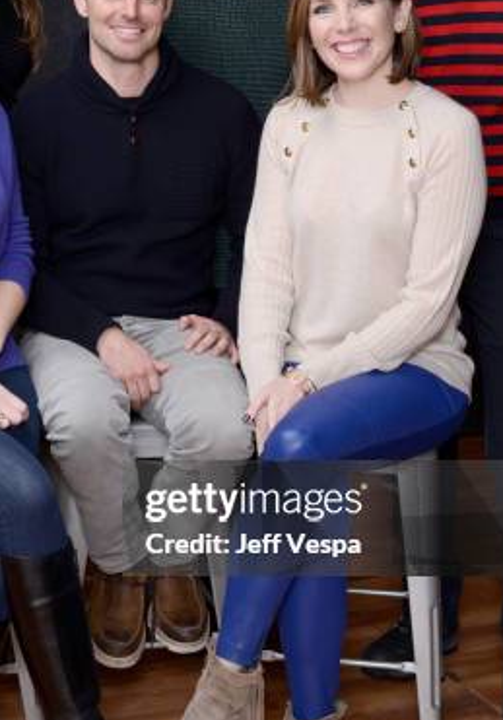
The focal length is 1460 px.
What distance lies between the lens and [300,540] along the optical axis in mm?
2184

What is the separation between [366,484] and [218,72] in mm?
1010

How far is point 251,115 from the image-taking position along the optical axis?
2762mm

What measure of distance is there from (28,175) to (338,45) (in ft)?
2.05

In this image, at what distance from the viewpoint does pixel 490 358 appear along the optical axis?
2.62m

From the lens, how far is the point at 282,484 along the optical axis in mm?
2207

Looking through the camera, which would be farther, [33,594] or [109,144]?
[109,144]

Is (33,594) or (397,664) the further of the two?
(397,664)

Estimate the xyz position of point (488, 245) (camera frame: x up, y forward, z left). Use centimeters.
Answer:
(20, 261, -42)

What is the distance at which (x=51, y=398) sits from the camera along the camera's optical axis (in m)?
2.42

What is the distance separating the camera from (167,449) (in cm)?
250

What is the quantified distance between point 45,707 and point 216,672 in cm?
26

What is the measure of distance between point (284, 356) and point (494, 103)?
613mm

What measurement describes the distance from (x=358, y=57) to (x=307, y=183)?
0.74ft

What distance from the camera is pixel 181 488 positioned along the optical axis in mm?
2496

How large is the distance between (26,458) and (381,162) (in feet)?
2.49

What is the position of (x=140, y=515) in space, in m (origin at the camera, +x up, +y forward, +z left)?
(-0.27, 2.51, 0.19)

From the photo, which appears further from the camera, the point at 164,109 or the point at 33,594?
the point at 164,109

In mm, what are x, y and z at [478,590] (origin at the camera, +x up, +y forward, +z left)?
(-496, 3169, -487)

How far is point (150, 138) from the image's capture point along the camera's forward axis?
2653 millimetres

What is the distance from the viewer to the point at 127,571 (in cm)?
255
